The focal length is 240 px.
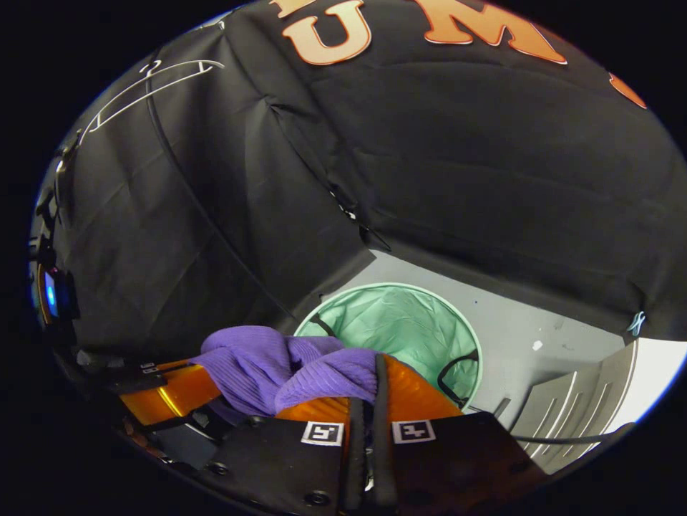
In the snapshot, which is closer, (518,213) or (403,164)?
(518,213)

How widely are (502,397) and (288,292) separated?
4.043ft

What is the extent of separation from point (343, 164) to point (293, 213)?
13.38 inches

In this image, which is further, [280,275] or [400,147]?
[280,275]

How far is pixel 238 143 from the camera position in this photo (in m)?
0.737

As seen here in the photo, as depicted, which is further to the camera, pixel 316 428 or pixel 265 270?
pixel 265 270

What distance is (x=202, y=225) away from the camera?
2.626 ft

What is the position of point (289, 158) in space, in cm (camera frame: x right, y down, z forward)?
(-24.0, -48.3, 88.7)

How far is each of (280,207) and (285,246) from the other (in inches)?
8.97

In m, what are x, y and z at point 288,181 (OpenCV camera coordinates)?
(-0.248, -0.378, 0.943)

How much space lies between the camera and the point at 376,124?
2.120 feet

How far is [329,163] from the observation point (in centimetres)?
94.3

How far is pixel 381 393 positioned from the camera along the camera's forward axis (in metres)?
0.089

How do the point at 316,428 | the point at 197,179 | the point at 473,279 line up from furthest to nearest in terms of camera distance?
1. the point at 473,279
2. the point at 197,179
3. the point at 316,428

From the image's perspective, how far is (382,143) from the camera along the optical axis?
71.0 centimetres

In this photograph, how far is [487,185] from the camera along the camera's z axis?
23.22 inches

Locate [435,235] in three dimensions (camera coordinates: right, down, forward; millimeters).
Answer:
(410, -117, 968)

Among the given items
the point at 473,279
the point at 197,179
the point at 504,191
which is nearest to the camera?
the point at 504,191

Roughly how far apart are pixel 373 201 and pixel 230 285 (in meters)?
0.825

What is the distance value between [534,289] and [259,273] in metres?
1.329

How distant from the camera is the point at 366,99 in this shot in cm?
56.8

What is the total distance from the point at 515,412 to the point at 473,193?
0.985 meters

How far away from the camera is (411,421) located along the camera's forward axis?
0.066 metres
